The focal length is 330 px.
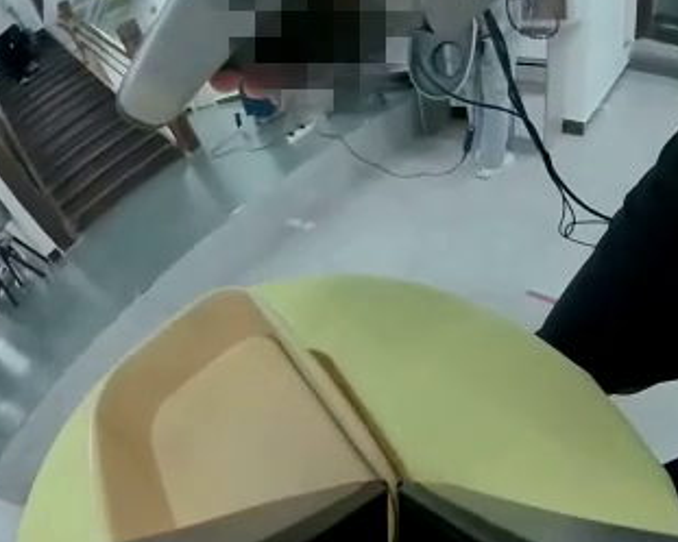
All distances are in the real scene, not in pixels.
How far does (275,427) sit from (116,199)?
3527mm

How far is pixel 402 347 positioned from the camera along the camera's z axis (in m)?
0.229

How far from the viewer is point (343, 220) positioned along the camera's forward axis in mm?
1762

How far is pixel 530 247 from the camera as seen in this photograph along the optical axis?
1244 mm

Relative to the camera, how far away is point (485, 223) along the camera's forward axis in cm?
142.4

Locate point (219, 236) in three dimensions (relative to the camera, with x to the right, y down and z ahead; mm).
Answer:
(-587, -177, 1622)

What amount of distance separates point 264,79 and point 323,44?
3.2 cm

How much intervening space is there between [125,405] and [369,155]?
82.27 inches

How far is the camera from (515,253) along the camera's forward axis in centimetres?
124.7

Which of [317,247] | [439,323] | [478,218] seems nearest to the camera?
[439,323]

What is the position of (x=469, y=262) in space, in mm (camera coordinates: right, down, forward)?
(536, -46, 1291)

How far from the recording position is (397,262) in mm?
1420

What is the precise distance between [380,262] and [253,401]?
131.6 centimetres

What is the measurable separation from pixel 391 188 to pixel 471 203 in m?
0.490

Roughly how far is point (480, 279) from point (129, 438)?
124.5 cm

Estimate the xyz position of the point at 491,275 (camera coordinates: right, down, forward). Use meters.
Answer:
(0.598, 0.006, 1.208)

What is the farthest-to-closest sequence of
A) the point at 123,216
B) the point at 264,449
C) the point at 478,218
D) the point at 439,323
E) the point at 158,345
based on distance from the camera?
1. the point at 123,216
2. the point at 478,218
3. the point at 439,323
4. the point at 158,345
5. the point at 264,449

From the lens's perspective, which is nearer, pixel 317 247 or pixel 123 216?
pixel 317 247

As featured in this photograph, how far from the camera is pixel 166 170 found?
9.398ft

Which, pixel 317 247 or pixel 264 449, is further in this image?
pixel 317 247

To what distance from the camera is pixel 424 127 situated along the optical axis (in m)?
2.157

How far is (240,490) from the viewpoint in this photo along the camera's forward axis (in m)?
0.145

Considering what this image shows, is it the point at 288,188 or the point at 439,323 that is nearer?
the point at 439,323
